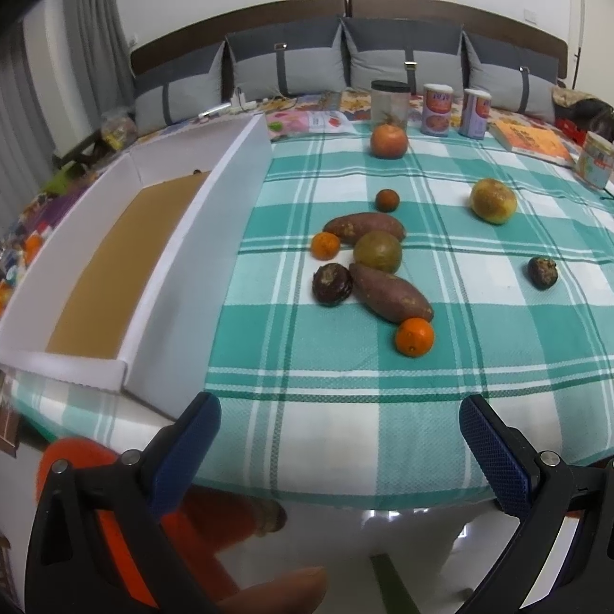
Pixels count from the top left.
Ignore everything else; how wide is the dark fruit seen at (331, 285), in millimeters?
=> 40 mm
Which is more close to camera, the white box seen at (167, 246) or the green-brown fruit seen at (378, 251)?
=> The white box
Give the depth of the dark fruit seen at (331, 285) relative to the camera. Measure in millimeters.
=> 270 mm
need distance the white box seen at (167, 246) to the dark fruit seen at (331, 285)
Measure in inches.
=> 5.9 in
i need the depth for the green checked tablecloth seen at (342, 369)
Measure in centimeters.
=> 24.4 cm
